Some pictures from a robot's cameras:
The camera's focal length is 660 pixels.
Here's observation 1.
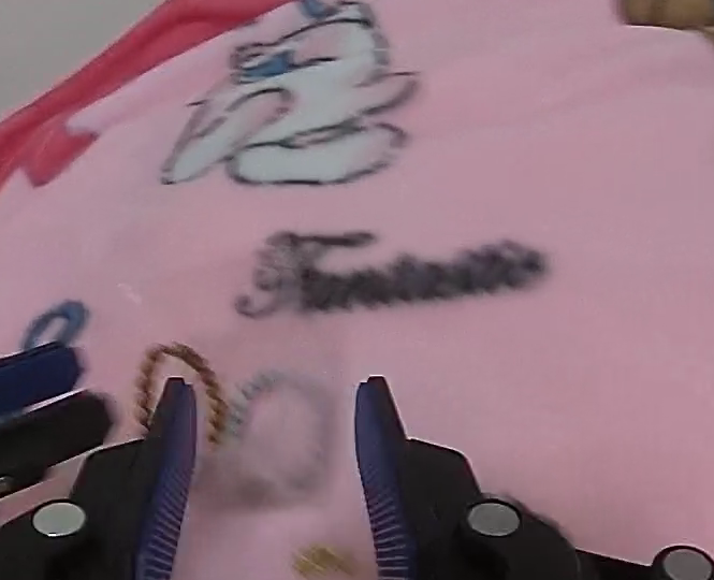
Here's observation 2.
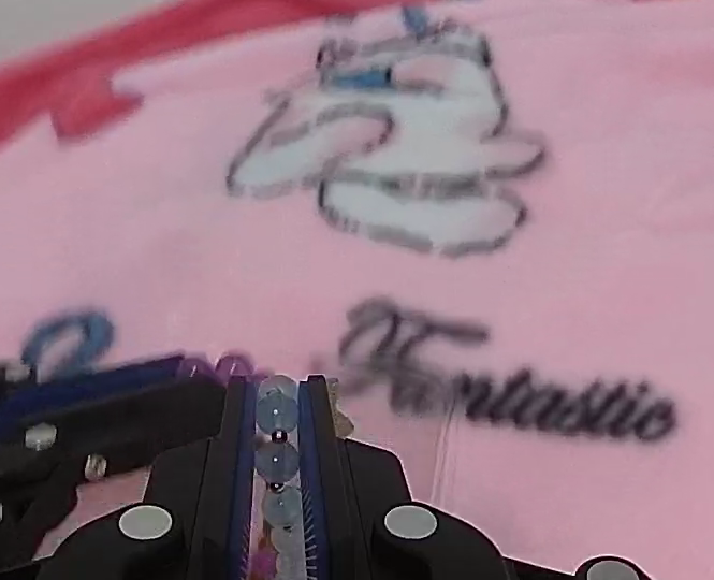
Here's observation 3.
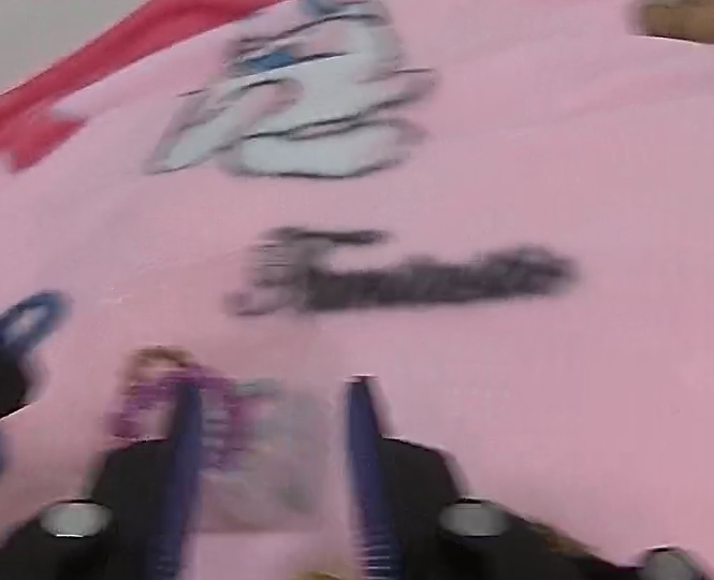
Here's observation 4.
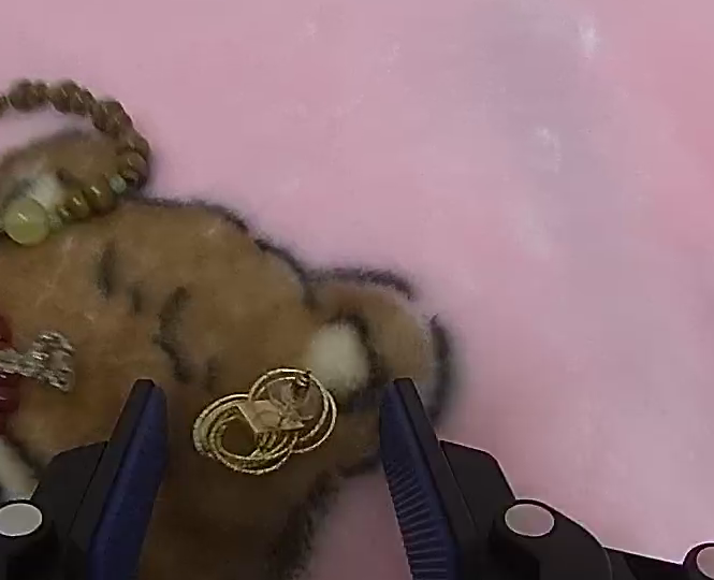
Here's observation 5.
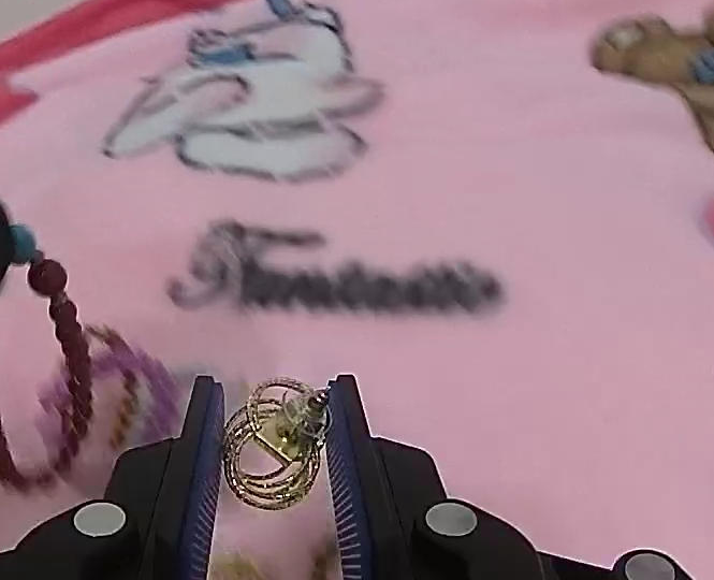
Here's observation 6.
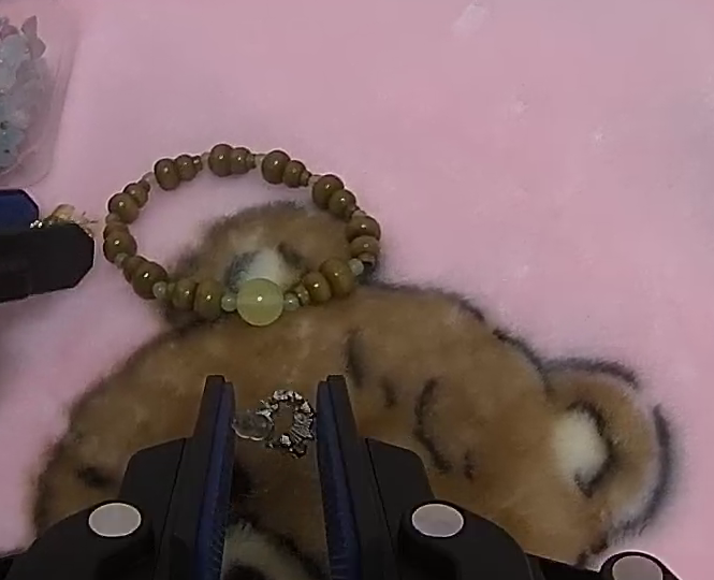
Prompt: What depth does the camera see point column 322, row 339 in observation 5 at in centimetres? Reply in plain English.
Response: It's about 30.1 cm away.

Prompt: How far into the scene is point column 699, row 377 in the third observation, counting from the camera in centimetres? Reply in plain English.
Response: Its depth is about 23.0 cm.

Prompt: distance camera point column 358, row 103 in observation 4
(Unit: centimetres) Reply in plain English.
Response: The camera is 16.8 cm from point column 358, row 103 in observation 4.

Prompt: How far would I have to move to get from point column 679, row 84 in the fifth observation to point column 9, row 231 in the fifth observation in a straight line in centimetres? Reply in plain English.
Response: Somewhere around 42.9 cm.

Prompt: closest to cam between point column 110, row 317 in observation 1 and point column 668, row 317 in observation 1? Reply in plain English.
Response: Point column 668, row 317 in observation 1 is closest.

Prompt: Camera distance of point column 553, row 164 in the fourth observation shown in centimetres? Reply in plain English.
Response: Approximately 15.7 cm.

